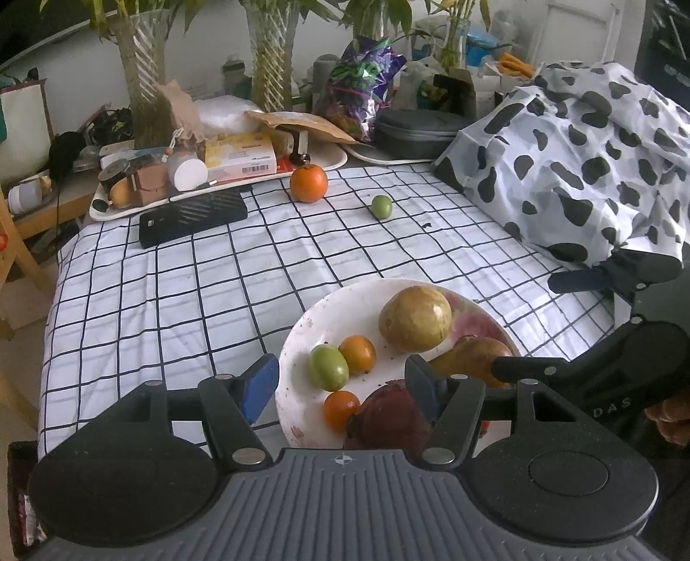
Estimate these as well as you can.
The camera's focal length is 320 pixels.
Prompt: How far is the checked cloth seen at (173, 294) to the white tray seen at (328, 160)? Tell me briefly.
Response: About 34.1 centimeters apart.

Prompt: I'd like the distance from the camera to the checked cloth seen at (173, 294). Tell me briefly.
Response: Roughly 29.9 centimeters from the viewpoint.

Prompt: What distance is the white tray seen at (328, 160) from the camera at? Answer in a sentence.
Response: It's 51.1 centimeters away.

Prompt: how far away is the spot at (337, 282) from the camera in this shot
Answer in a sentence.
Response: I'd say 33.0 centimeters.

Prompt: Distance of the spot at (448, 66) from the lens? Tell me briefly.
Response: 62.0 centimeters, roughly.

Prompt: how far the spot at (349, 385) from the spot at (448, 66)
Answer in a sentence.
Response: My estimate is 76.9 centimeters.

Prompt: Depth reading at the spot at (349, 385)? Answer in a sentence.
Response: It's about 24.4 centimeters away.

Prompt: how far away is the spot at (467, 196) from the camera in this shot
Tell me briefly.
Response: 47.7 centimeters.

